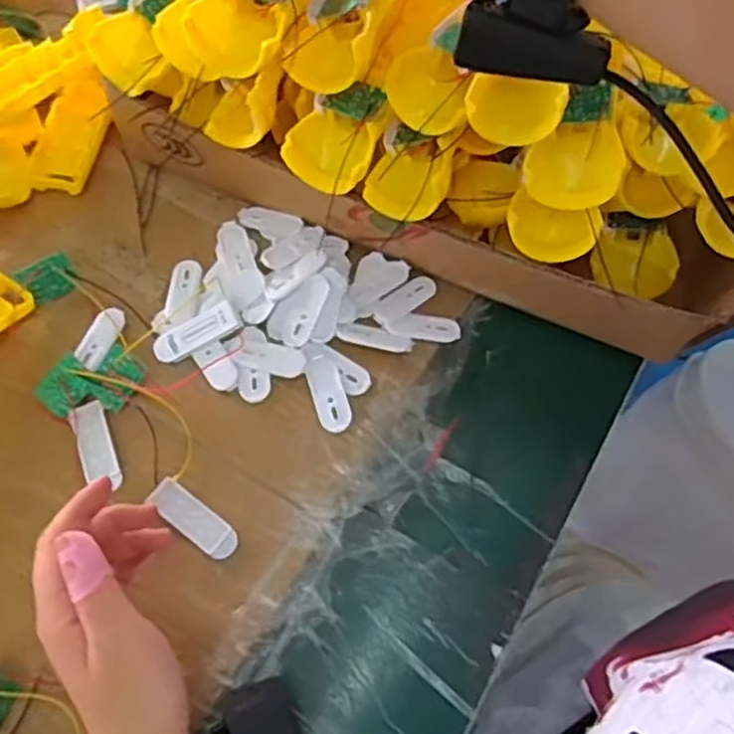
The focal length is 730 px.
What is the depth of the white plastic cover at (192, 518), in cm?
42.2
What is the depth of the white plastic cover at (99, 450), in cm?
44.1
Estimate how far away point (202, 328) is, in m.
0.459
